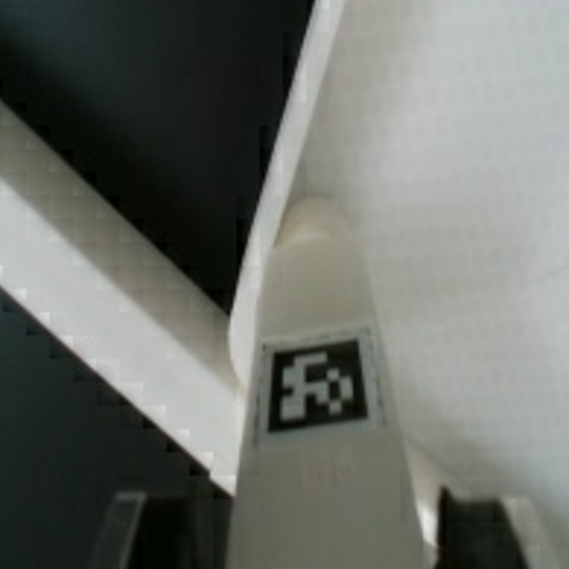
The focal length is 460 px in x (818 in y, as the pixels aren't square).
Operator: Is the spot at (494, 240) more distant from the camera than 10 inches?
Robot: No
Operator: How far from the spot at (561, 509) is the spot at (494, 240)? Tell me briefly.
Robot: Close to 3 inches.
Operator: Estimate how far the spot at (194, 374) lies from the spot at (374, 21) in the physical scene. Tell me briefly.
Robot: roughly 4 inches
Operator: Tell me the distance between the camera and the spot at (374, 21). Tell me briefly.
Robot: About 6 inches from the camera.
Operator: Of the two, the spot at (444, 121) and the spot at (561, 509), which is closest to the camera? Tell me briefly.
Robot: The spot at (444, 121), by the look of it.
